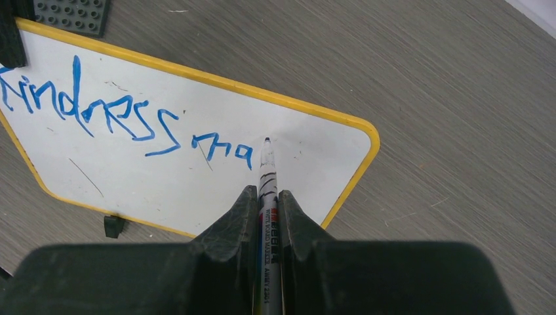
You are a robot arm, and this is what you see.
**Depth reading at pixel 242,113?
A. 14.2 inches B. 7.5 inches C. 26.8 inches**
B

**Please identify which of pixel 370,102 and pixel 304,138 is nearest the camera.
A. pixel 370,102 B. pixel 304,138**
B

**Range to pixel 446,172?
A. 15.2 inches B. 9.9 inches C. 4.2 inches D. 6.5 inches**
A

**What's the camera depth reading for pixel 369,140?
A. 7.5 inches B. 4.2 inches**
A

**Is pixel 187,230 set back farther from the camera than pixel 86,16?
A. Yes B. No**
B

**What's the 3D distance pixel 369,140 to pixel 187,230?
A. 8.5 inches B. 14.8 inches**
A

